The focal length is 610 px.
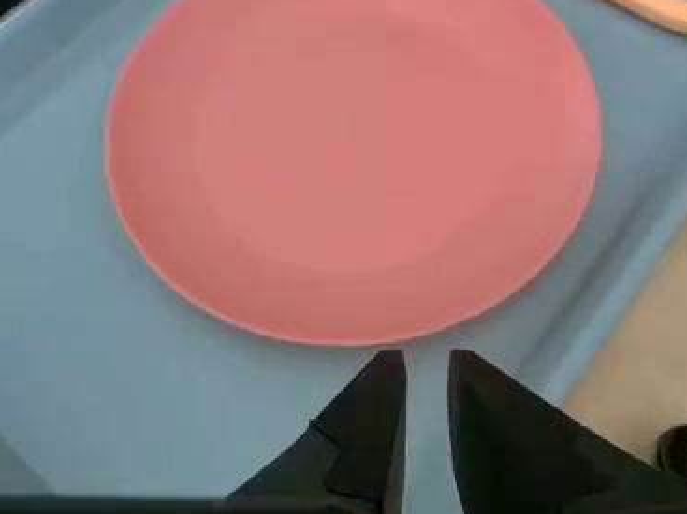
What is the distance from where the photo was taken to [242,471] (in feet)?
0.865

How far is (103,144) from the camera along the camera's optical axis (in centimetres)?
31.7

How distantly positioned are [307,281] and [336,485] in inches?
9.17

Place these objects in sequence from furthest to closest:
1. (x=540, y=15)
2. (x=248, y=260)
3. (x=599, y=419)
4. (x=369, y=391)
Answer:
(x=540, y=15) > (x=248, y=260) > (x=599, y=419) > (x=369, y=391)

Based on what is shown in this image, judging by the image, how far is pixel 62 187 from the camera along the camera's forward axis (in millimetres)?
329

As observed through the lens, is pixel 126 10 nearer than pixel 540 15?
No

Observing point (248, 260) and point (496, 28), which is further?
point (496, 28)

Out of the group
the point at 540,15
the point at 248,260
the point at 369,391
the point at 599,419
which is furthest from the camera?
the point at 540,15

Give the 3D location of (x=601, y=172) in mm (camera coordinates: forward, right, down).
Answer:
(314, 135, -44)

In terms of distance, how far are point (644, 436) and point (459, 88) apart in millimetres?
201

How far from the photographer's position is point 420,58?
0.347 meters

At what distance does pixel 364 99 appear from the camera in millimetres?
338

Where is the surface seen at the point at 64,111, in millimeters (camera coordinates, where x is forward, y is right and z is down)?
(350, -159, -83)

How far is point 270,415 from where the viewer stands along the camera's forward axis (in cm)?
27.3

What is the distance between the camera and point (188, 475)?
0.264m

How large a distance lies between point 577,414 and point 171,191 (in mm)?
224

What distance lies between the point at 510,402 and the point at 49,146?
0.329m

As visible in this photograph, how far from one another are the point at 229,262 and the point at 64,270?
87 millimetres

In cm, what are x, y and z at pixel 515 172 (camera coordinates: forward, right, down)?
(31.0, 8.8, -4.3)

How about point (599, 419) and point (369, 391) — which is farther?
point (599, 419)

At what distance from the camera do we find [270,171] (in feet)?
1.058

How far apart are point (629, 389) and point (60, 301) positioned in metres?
0.275

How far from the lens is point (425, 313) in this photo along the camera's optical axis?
0.890 ft
